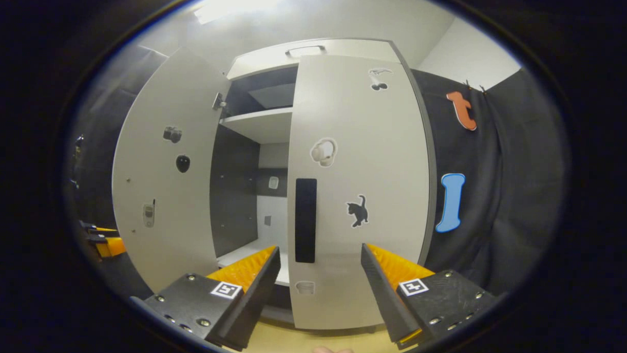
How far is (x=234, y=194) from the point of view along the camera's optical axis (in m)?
0.456

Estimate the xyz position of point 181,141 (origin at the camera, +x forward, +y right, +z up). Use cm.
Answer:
(22.2, -24.2, 7.3)

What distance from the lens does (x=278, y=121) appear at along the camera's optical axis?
37.0cm

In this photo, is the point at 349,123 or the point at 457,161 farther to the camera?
the point at 457,161

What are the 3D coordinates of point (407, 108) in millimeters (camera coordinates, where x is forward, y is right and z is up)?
(249, 178, 147)

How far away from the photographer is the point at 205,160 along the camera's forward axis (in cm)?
29.8

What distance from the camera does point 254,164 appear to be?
574 millimetres

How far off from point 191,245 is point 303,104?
1.234 ft

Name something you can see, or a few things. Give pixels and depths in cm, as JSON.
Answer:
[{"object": "shelf", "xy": [261, 125], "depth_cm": 39.1}]

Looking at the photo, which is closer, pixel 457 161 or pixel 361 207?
pixel 361 207

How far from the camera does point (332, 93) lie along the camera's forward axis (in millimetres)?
255

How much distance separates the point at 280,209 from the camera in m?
0.601

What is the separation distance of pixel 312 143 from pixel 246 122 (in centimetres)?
22.6

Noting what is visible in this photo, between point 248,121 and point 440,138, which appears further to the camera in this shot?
point 440,138

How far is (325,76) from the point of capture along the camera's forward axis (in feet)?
0.853

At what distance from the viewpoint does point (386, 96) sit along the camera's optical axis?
0.252m

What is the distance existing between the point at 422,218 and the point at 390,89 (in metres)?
0.283

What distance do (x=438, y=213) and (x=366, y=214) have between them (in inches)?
22.99
